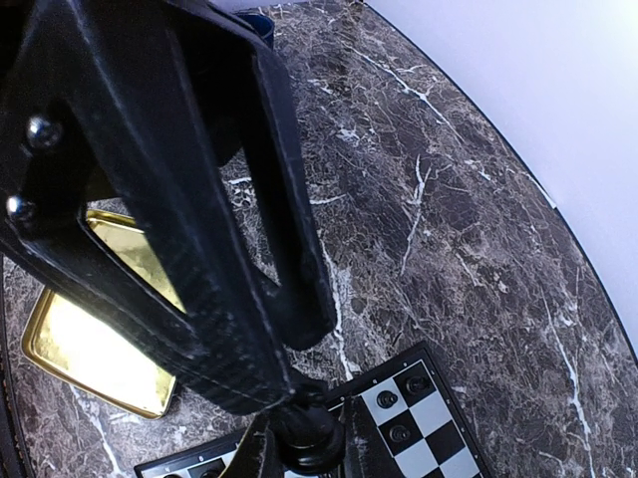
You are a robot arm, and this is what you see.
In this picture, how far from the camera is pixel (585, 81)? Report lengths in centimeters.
31.1 cm.

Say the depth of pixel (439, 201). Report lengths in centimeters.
I'd say 38.5 cm.

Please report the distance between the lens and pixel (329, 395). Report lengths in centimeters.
Looks like 26.3 cm.

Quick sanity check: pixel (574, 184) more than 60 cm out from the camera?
nope

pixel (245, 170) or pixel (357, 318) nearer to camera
Pixel (357, 318).

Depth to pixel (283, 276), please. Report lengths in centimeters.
Roughly 8.4 cm from the viewpoint.

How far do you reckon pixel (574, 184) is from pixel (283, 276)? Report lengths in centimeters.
I get 49.9 cm.

